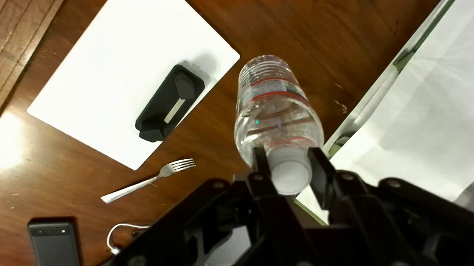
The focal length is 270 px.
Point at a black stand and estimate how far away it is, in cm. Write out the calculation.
Location: (164, 98)
Opposite edges: (145, 139), (196, 66)
Size in pixels = sqrt((196 - 145)^2 + (139 - 66)^2) = 89 px
Actual size ≈ 15.0 cm
Depth = focal length * actual size / size in pixels = 270 * 15.0 / 89 = 45.5 cm
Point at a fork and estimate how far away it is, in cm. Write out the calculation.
Location: (167, 170)
Opposite edges: (101, 199), (193, 159)
Size in pixels = sqrt((193 - 101)^2 + (199 - 159)^2) = 100 px
Actual size ≈ 20.6 cm
Depth = focal length * actual size / size in pixels = 270 * 20.6 / 100 = 55.6 cm
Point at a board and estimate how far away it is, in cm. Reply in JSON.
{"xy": [104, 73], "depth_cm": 43.3}
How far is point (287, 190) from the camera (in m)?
0.162
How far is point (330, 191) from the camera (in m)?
0.130
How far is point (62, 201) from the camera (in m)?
0.537
